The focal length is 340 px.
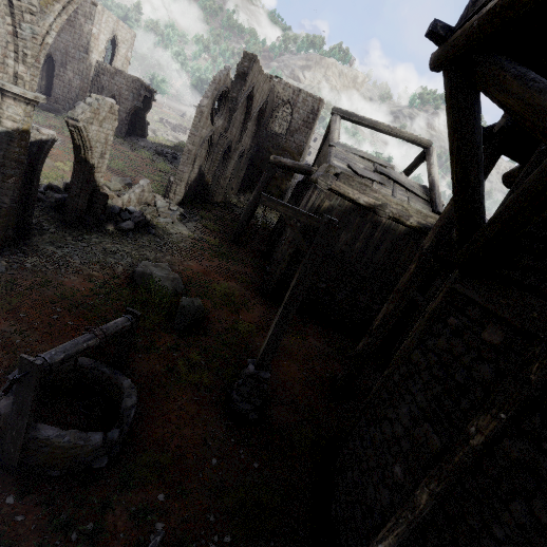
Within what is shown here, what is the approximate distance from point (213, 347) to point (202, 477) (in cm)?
383

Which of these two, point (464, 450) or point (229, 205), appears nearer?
point (464, 450)

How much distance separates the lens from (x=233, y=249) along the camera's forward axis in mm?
17340

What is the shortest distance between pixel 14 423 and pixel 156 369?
11.0 feet

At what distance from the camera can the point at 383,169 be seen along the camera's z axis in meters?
13.9

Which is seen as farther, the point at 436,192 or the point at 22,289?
the point at 436,192

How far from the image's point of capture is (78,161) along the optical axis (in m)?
11.7

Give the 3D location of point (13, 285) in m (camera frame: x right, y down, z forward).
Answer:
(-6.23, 0.31, 8.30)

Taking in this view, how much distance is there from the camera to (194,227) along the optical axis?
17.7 m

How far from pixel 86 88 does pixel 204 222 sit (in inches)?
1104

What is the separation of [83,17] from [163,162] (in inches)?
671

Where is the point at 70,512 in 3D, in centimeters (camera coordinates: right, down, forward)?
(-284, 334, 460)

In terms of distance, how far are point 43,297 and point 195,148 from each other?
44.9 feet

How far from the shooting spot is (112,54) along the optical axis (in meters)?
40.4

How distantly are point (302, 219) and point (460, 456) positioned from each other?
447 centimetres

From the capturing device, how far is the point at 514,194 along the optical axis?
12.9 feet

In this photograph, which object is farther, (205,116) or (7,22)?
(205,116)

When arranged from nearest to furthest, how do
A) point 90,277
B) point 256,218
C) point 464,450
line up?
point 464,450, point 90,277, point 256,218

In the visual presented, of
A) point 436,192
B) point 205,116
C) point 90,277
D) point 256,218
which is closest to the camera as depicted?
point 90,277

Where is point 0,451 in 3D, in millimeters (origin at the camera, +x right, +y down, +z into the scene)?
(-3981, 2604, 4895)

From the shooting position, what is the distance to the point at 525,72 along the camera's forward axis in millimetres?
3907

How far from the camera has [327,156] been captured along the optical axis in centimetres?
1396

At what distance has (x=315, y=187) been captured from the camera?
12889mm
